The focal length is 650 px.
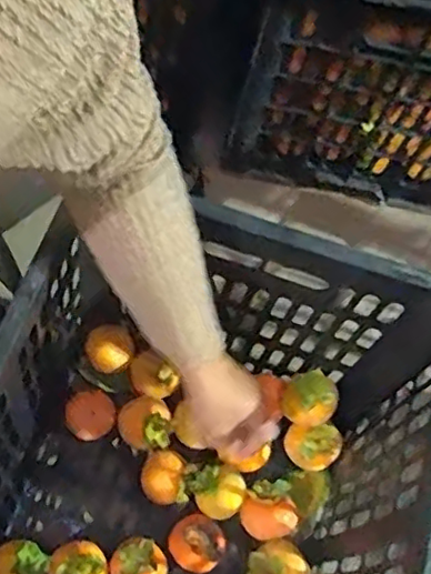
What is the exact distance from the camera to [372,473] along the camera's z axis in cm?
63.1

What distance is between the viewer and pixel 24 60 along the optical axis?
0.251 meters

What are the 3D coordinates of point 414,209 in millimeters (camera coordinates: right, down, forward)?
(270, -98, 994)

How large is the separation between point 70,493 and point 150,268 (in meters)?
0.345

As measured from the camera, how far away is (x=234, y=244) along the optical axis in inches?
22.88

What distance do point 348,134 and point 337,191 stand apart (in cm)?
9.3

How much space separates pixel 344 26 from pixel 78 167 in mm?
509

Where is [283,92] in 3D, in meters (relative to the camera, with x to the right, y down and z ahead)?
(0.075, -0.225, 0.858)

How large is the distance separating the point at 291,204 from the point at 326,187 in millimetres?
53

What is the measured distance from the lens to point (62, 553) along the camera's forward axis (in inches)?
23.76

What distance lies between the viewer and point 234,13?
766 millimetres

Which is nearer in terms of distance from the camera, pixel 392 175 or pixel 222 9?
pixel 222 9

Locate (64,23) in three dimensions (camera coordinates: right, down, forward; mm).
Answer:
(-57, -95, 255)

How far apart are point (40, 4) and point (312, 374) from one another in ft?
1.725

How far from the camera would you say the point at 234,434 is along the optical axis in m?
0.581

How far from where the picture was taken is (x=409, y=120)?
87.9 centimetres

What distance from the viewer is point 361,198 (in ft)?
3.232

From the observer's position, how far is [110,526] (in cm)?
68.0

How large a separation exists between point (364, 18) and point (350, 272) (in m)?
0.328
